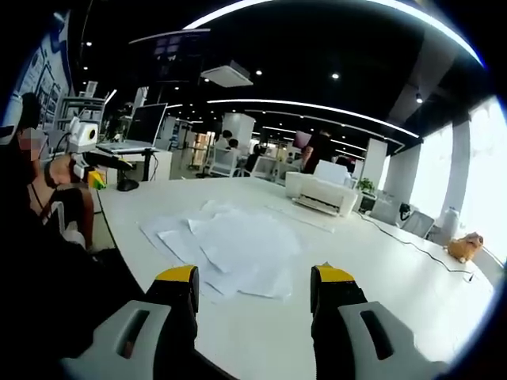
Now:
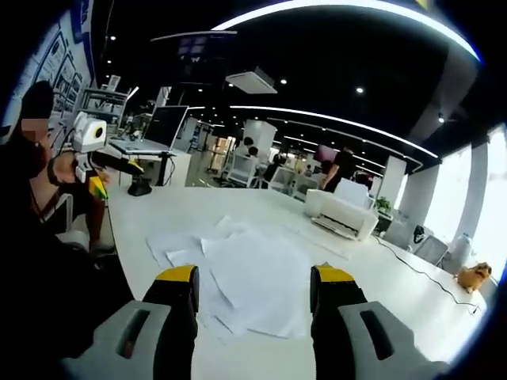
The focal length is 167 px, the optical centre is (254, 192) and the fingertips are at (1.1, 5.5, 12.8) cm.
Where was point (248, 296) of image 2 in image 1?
[235, 263]
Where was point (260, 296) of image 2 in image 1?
[247, 263]
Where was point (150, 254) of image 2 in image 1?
[143, 237]
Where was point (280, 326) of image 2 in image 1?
[268, 288]
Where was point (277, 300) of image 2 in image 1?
[264, 266]
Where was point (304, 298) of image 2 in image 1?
[290, 265]
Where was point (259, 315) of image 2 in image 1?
[247, 278]
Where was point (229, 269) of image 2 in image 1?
[216, 243]
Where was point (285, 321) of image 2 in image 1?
[273, 283]
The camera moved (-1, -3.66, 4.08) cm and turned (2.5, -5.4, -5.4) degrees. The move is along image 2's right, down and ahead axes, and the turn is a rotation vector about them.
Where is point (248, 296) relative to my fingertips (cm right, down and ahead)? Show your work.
Same point in image 1: (235, 263)
Lens distortion: too large to triangulate
Depth ≈ 25.5 cm
Right of the camera ≈ -1.0 cm
Down from the camera ≈ 18.4 cm
Offset = (right, down, depth) - fingertips = (-1.0, 18.4, 25.5) - (1.1, 5.5, 12.8) = (-2.1, 12.9, 12.7) cm
Between the fingers? no
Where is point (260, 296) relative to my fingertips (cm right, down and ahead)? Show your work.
Same point in image 1: (247, 263)
Lens distortion: too large to triangulate
Depth ≈ 26.1 cm
Right of the camera ≈ 1.1 cm
Down from the camera ≈ 18.9 cm
Offset = (right, down, depth) - fingertips = (1.1, 18.9, 26.1) - (1.1, 5.5, 12.8) = (0.0, 13.4, 13.3) cm
Between the fingers? no
